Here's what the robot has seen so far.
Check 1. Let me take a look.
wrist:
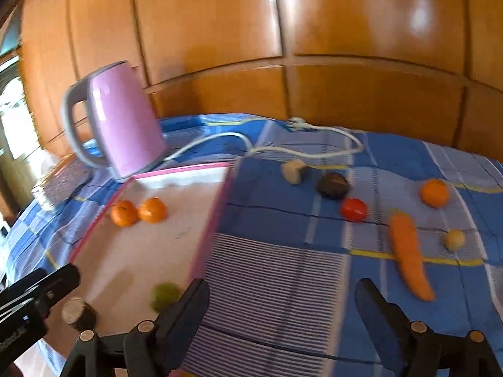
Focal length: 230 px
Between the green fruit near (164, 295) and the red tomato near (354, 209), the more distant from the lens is the red tomato.
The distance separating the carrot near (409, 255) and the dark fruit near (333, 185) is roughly 12.9 cm.
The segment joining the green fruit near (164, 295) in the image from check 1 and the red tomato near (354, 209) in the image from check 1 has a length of 20.6 cm.
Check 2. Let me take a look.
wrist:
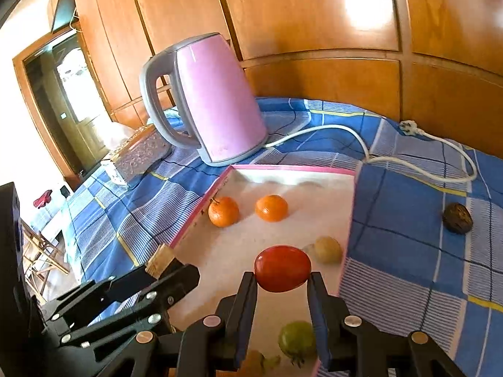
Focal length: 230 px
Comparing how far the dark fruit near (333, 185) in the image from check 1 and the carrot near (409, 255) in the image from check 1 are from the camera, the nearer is the carrot.
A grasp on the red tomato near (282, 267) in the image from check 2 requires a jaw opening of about 3.0 cm.
